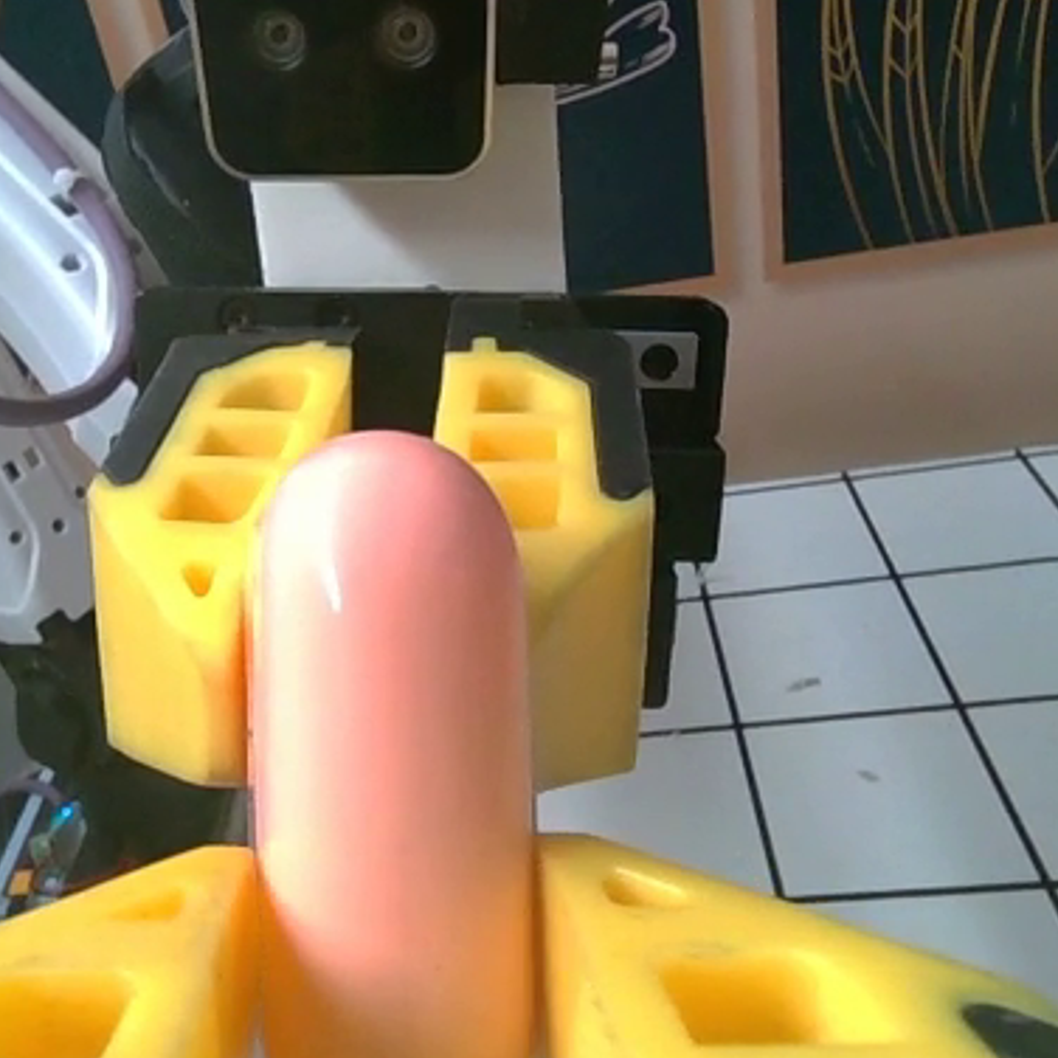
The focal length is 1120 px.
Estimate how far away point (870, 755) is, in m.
0.50
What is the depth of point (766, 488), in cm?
69.1
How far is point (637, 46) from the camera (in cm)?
64.3
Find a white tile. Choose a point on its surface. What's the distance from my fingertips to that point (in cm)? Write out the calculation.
Where the fingertips would meet: at (389, 897), depth: about 9.3 cm
White tile: at (882, 806), depth: about 47.8 cm
Forward = object depth - fingertip depth = 47.8 - 9.3 = 38.5 cm
Right of the fingertips: about 22.2 cm
Down from the fingertips: about 10.3 cm
Total distance = sqrt(forward^2 + right^2 + down^2) = sqrt(38.5^2 + 22.2^2 + 10.3^2) = 45.6 cm
